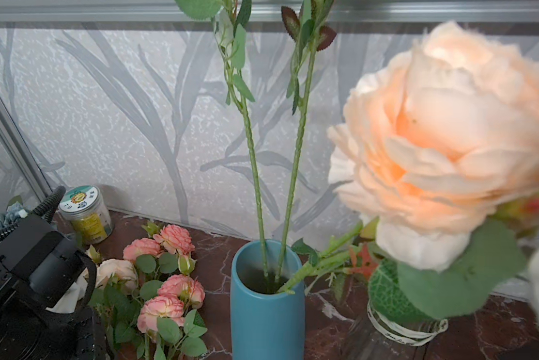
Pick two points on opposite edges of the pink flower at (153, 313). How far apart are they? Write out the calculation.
True span ≈ 6.9 cm
Edge pixels: (138, 316), (183, 308)
Span in pixels = √((183 - 138)² + (316 - 308)²) = 46 px
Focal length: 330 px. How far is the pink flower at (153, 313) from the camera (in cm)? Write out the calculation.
Depth = focal length × true span / span in pixels = 330 × 6.9 / 46 = 49.5 cm
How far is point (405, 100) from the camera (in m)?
0.104
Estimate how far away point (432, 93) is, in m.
0.097
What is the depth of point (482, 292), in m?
0.107
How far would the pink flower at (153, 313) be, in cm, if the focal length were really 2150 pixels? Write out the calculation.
Depth = focal length × true span / span in pixels = 2150 × 6.9 / 46 = 322.5 cm
